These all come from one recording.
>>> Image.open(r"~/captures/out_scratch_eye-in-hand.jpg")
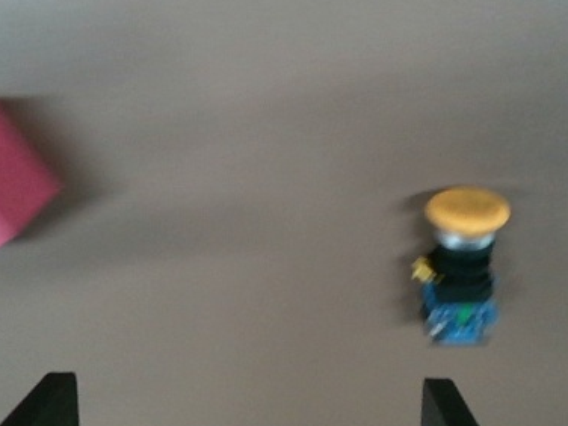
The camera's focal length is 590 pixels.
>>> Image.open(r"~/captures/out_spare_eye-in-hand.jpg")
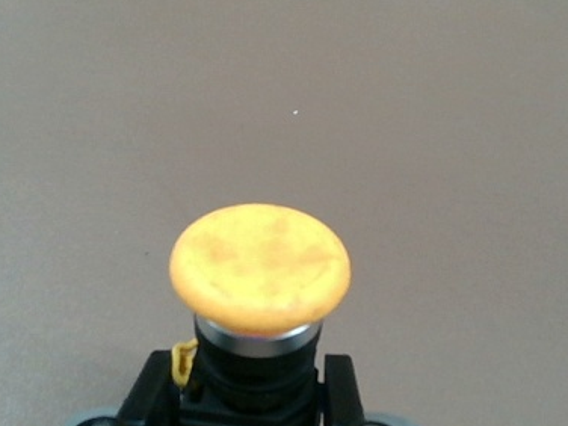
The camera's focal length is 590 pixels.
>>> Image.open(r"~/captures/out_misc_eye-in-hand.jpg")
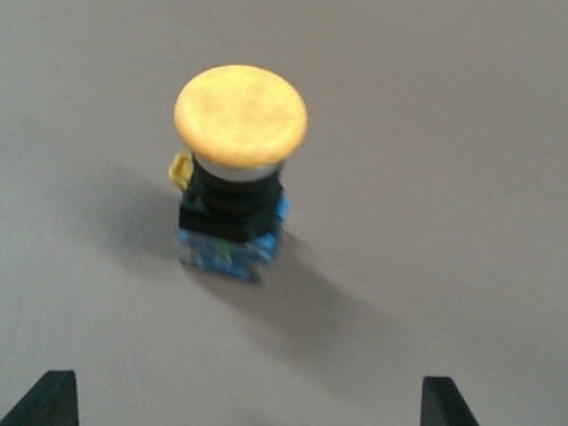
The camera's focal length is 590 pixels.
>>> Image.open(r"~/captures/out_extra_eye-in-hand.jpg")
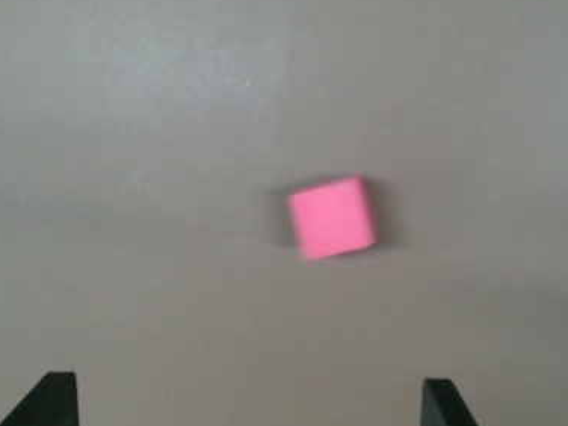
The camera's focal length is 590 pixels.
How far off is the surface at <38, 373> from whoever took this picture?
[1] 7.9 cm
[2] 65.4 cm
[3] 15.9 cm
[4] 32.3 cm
[2]

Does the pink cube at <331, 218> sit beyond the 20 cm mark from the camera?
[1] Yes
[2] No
[1]

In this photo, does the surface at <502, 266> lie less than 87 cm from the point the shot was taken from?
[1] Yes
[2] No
[1]

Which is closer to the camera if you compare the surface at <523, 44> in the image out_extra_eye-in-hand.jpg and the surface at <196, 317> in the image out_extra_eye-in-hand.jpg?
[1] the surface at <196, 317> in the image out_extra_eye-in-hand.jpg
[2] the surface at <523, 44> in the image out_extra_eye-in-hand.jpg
[2]

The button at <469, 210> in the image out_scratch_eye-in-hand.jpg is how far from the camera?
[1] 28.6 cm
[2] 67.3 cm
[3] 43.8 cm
[1]

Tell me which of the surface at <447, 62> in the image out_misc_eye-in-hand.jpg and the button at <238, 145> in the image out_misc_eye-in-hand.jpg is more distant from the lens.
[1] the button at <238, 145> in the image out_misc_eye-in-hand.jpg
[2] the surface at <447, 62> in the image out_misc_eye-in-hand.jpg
[2]

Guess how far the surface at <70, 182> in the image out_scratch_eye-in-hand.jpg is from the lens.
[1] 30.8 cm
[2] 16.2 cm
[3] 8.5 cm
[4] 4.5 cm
[1]

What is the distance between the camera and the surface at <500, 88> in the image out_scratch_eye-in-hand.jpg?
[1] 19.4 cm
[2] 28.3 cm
[2]

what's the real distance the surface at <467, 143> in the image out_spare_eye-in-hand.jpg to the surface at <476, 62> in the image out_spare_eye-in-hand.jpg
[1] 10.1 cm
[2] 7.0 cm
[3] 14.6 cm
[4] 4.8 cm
[2]

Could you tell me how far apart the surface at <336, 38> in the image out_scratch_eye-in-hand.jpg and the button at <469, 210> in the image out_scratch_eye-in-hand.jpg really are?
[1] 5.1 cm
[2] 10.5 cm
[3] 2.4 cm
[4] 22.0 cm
[2]

